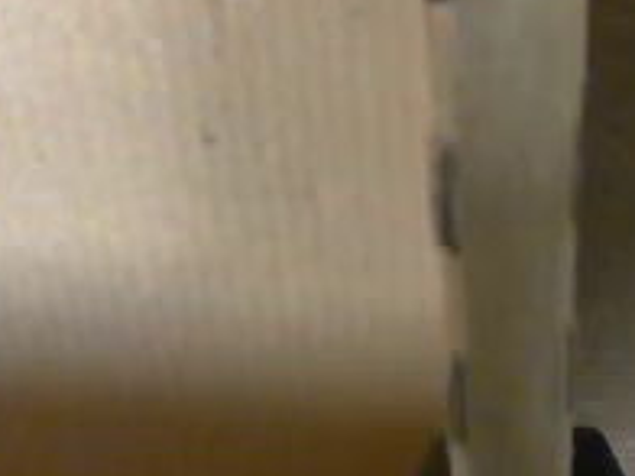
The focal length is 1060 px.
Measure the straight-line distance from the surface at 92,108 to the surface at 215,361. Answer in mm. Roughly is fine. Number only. 49
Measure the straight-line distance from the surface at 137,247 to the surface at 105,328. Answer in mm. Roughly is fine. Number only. 17
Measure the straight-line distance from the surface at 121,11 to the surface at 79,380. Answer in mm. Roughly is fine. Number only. 69
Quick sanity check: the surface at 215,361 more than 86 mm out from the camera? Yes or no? Yes.
